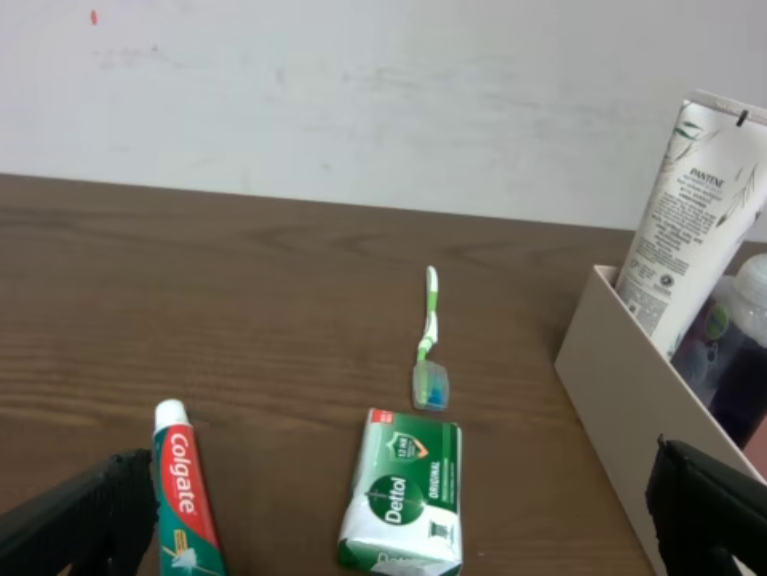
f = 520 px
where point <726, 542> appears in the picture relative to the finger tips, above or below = below
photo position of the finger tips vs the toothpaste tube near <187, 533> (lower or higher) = higher
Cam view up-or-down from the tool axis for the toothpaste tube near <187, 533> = down
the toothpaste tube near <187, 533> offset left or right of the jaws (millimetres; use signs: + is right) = -93
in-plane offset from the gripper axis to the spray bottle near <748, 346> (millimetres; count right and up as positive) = 206, -89
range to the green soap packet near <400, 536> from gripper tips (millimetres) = 162
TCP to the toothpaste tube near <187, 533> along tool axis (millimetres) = 91
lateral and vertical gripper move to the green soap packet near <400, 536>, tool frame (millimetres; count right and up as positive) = 4, -134
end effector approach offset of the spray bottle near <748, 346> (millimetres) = 183
